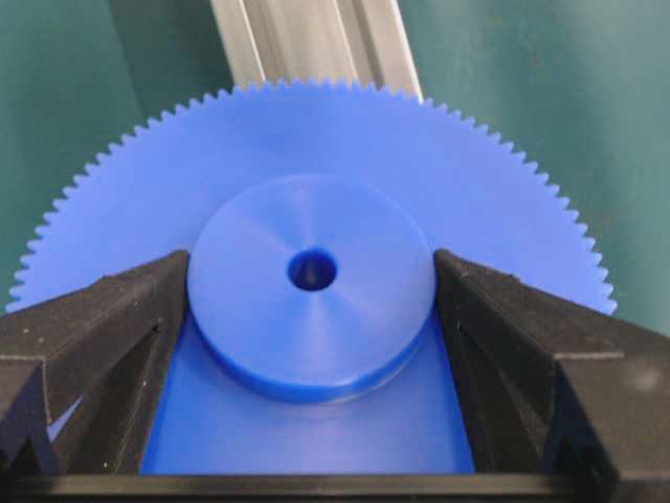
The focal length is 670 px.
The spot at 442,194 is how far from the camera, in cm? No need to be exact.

Approximately 16 cm.

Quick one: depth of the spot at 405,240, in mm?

Looks like 149 mm.

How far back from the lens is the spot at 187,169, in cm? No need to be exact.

16 cm.

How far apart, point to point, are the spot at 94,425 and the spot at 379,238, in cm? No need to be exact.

7 cm

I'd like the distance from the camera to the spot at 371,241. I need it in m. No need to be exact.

0.15 m or so.

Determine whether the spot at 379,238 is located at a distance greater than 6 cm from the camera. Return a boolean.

True

